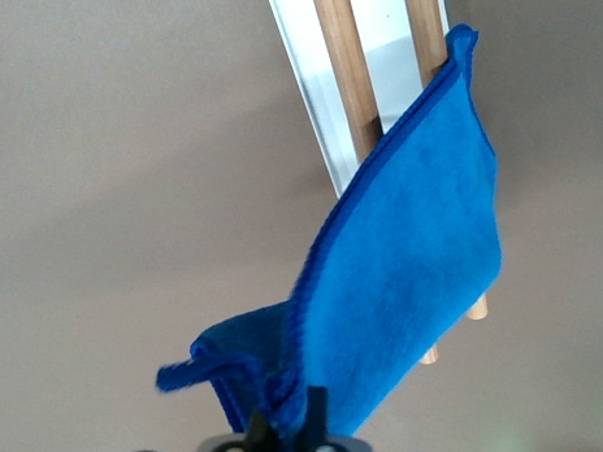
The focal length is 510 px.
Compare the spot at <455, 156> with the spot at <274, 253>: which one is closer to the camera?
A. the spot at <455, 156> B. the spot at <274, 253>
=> A. the spot at <455, 156>
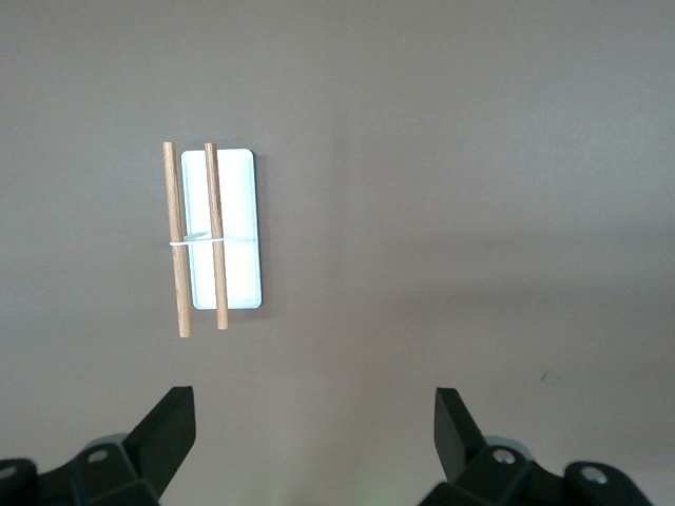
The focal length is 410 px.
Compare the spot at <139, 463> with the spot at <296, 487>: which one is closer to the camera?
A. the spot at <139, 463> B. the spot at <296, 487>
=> A. the spot at <139, 463>
